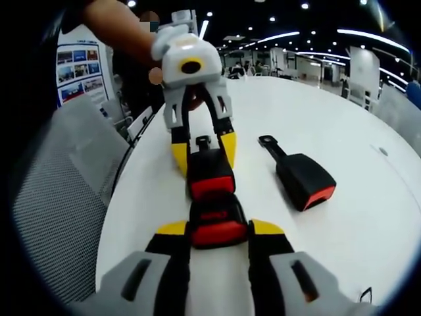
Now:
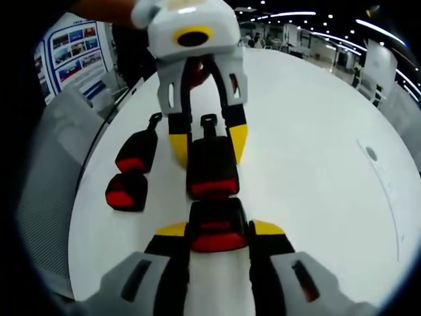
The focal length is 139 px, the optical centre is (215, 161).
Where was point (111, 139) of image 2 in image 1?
[144, 163]
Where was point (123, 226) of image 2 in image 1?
[218, 269]
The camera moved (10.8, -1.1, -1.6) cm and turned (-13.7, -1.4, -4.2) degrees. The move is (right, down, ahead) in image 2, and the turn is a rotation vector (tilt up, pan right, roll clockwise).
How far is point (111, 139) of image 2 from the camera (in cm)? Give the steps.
In image 1: (144, 163)
Lens distortion: too large to triangulate
Estimated depth ≈ 24.0 cm
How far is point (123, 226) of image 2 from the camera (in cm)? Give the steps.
In image 1: (218, 269)
Lens distortion: too large to triangulate
Estimated depth ≈ 12.5 cm
